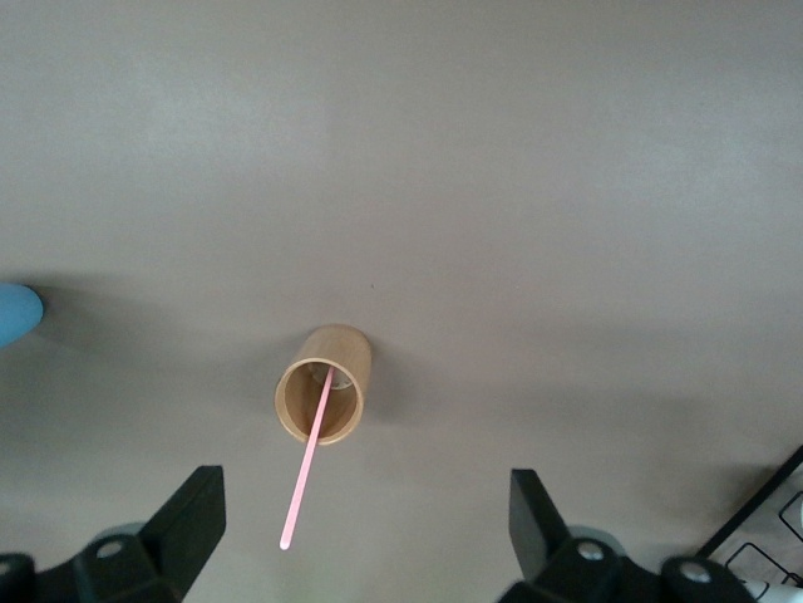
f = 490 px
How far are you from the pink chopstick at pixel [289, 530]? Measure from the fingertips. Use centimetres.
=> about 24.6cm
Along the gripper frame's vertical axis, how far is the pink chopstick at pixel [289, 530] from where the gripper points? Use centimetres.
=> down: 13.6cm
